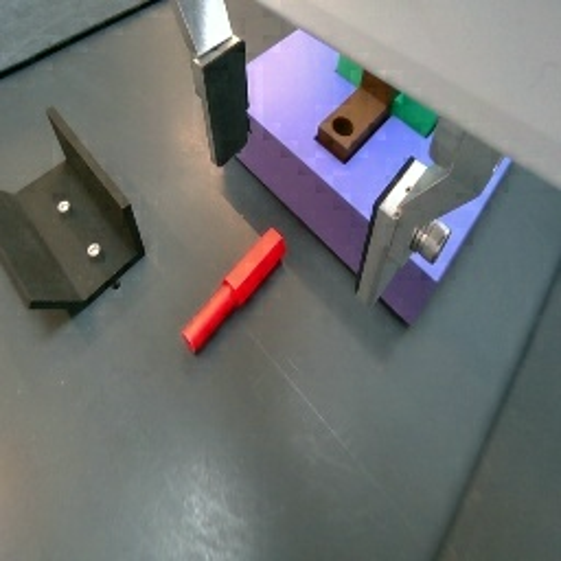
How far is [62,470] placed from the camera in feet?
0.73

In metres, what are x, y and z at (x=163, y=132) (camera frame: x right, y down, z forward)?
(-0.119, -0.118, 0.363)

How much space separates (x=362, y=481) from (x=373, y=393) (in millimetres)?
49

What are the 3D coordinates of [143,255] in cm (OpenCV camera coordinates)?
(-11.3, -1.6, 29.4)

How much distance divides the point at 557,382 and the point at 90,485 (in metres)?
0.32

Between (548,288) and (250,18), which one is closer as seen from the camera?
(548,288)

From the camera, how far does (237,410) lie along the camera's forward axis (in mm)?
245

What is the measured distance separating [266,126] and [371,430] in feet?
0.67

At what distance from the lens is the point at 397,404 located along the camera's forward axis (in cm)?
25.4

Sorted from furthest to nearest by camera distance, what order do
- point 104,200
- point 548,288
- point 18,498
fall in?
1. point 548,288
2. point 104,200
3. point 18,498

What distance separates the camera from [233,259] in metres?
0.30

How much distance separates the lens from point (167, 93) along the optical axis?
1.289 feet

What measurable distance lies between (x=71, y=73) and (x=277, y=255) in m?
0.31

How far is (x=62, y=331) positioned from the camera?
0.26 m

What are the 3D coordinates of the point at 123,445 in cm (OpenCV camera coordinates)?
(-10.2, 8.4, 23.0)

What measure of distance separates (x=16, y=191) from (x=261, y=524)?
31.3cm

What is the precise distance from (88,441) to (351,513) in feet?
0.59

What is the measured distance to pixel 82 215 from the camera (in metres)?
0.30

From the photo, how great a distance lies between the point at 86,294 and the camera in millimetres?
269

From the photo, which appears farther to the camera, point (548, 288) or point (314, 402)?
point (548, 288)

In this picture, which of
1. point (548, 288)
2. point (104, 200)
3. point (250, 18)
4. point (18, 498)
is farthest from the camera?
point (250, 18)

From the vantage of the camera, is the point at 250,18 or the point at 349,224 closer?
the point at 349,224

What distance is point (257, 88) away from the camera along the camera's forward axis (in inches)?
12.42
